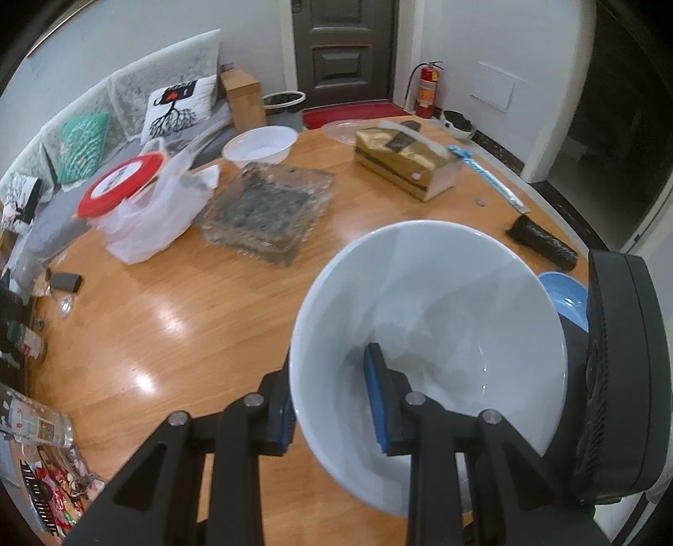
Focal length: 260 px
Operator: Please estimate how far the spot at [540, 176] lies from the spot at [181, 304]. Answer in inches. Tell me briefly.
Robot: Approximately 76.3 inches.
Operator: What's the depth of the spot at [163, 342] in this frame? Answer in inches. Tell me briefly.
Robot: Approximately 9.7 inches.
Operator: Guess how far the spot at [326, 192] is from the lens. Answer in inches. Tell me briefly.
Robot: Close to 12.8 inches.
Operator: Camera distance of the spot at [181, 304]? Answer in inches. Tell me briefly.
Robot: Around 10.8 inches.
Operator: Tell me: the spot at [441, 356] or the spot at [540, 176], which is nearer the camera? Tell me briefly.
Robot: Going with the spot at [441, 356].
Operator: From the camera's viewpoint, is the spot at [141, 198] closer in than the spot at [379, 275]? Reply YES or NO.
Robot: NO
